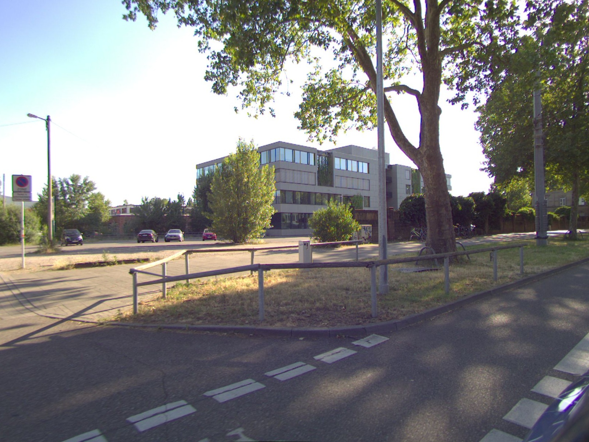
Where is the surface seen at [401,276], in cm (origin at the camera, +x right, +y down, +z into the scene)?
(263, 131, 923)

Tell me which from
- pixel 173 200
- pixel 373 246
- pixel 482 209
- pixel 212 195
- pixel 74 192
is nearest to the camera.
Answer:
pixel 373 246

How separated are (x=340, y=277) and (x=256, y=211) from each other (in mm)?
25368

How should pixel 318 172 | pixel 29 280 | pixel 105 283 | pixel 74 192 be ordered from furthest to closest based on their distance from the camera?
pixel 318 172, pixel 74 192, pixel 29 280, pixel 105 283

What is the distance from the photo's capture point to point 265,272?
10.2 meters

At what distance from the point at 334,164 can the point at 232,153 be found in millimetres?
43380

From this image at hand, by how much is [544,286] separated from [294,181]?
197 feet

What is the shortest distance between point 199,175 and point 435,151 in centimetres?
6682

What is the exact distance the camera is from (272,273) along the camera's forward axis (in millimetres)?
10554

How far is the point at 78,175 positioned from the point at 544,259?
188ft

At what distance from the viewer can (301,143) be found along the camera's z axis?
69.2m

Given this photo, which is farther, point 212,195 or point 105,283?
point 212,195

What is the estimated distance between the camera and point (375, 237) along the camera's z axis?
2564cm

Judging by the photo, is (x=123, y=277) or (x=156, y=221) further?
(x=156, y=221)

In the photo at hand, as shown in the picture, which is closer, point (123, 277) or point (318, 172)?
point (123, 277)

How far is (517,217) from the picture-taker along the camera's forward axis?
1845 inches

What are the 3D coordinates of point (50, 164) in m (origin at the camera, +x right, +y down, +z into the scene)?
(-15.62, -3.50, 22.58)

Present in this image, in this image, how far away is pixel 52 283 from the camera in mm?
9508

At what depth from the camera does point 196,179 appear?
7324 centimetres

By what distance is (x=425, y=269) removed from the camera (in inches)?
415

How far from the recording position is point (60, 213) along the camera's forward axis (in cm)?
5129

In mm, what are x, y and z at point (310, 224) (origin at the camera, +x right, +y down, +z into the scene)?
(916, 213, 22179)

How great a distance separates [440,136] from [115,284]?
10.5m
